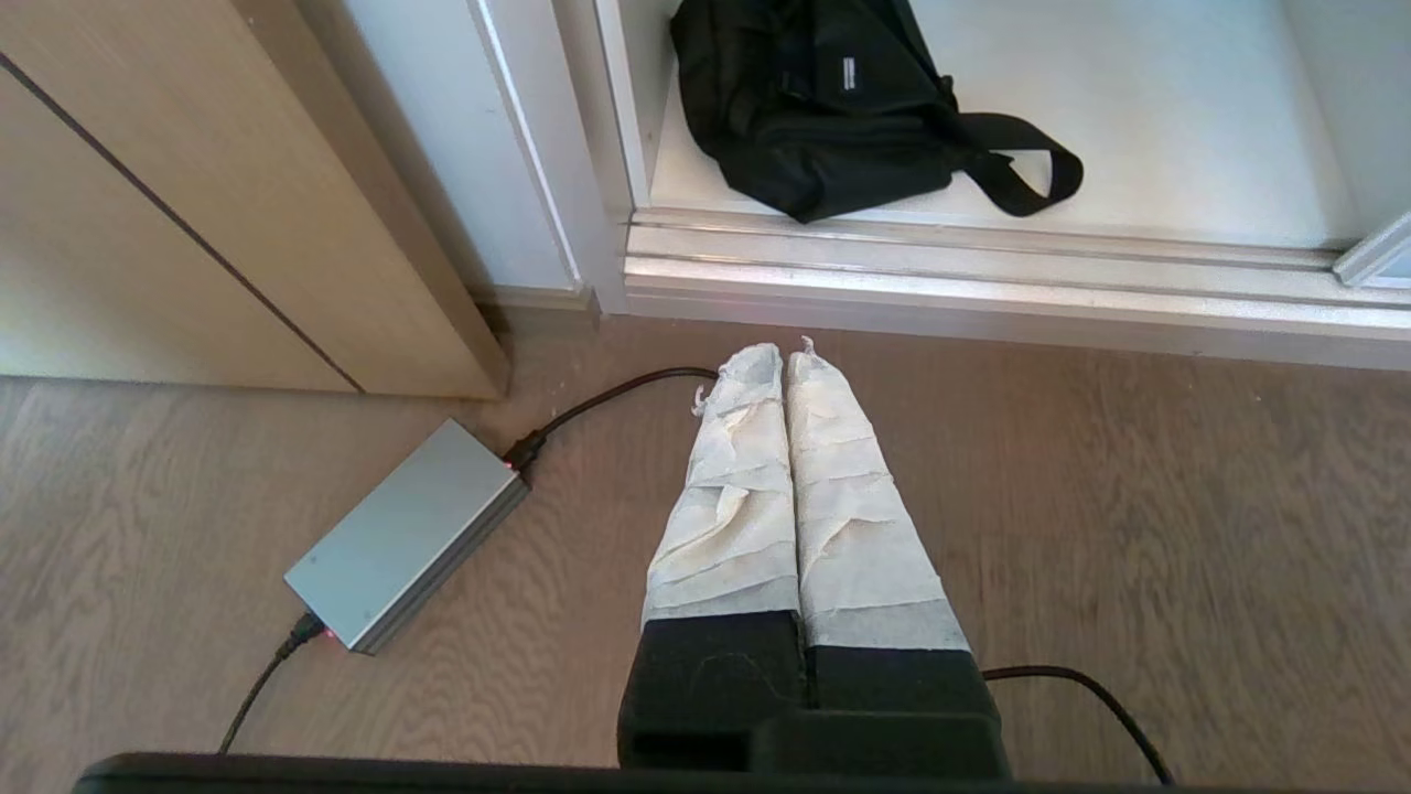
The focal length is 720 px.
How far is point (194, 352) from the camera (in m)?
0.71
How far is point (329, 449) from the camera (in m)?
0.79
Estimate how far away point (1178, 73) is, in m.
0.87
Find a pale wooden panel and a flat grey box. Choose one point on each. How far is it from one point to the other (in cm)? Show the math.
Pale wooden panel: at (222, 222), depth: about 50.6 cm
Flat grey box: at (402, 536), depth: about 68.5 cm
Difference in the image plane: about 26.2 cm
Depth difference = 68.5 - 50.6 = 17.9 cm
Total distance = sqrt(difference in the image plane^2 + depth difference^2) = sqrt(26.2^2 + 17.9^2) = 31.7 cm
